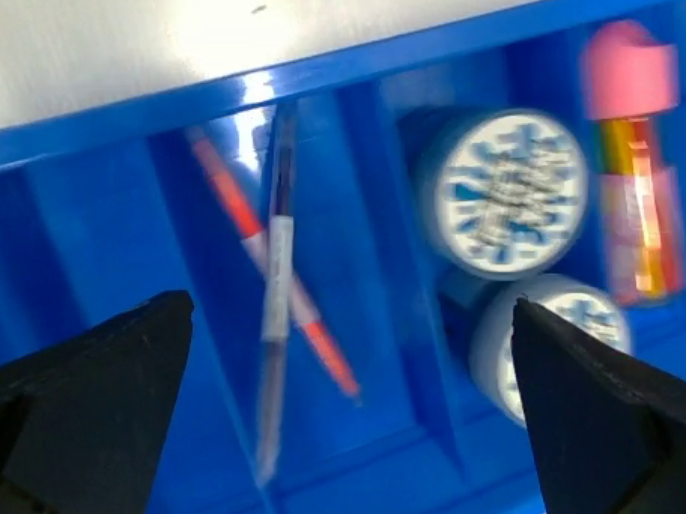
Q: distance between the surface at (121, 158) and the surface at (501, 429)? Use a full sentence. The vector from the surface at (121, 158) to the surface at (501, 429) has a length of 212 millimetres.
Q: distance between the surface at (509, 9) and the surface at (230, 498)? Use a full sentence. The vector from the surface at (509, 9) to the surface at (230, 498) has a length of 248 millimetres.
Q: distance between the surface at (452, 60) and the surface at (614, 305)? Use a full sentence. The vector from the surface at (452, 60) to the surface at (614, 305) has a length of 130 millimetres.
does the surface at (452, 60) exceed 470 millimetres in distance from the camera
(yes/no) no
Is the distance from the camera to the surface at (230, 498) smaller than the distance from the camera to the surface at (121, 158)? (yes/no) no
